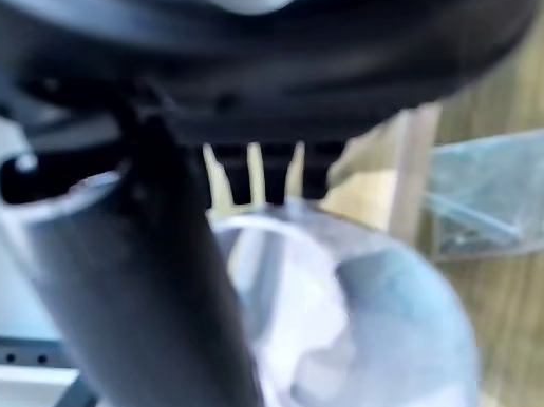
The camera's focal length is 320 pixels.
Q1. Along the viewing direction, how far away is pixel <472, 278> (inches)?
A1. 10.9

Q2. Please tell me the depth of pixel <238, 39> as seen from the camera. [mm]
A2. 43

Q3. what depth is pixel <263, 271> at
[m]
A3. 0.145

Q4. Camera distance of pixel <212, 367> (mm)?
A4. 66

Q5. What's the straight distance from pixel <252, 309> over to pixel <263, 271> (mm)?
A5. 20

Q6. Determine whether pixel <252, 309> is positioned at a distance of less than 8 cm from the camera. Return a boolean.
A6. False

